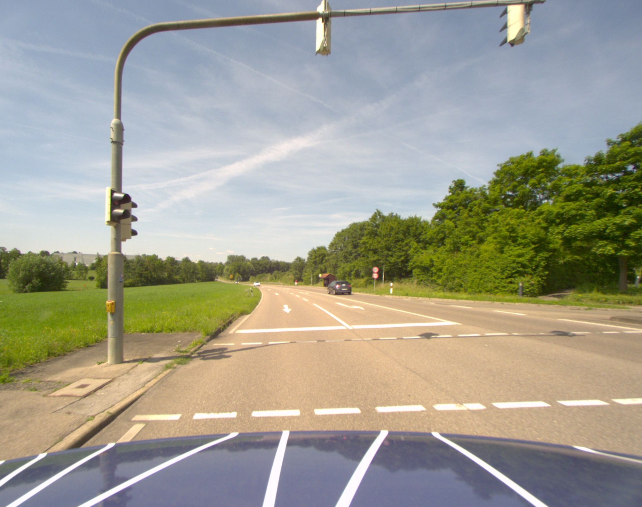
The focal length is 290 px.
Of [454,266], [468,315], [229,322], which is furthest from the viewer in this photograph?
[454,266]

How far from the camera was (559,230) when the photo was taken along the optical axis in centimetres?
2026

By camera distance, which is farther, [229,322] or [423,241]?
[423,241]

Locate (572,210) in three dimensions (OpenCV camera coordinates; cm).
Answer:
(1486, -240, 1982)

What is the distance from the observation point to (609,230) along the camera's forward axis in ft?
59.9

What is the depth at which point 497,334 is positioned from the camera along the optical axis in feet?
28.1

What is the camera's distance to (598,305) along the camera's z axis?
15.9 metres

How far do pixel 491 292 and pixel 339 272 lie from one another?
38.1 metres

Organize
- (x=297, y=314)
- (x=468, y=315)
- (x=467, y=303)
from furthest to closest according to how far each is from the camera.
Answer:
(x=467, y=303), (x=297, y=314), (x=468, y=315)

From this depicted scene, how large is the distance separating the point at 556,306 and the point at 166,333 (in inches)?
736

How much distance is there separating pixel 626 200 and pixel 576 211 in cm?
199

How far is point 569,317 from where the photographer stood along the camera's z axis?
12.4m

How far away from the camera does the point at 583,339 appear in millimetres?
7916

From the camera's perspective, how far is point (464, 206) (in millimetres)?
35861

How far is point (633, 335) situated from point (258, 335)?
10.1 metres

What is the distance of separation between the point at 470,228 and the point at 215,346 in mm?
28989

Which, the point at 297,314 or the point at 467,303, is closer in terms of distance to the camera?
the point at 297,314

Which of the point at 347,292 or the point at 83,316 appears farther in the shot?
the point at 347,292

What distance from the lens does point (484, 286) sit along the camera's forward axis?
25642 mm

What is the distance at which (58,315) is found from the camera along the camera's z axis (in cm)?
1401

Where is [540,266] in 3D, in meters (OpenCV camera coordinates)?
(16.94, 1.24, 25.11)

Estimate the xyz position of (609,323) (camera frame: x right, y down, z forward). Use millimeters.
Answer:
(9312, 2345, 10533)

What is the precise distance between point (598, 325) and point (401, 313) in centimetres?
610
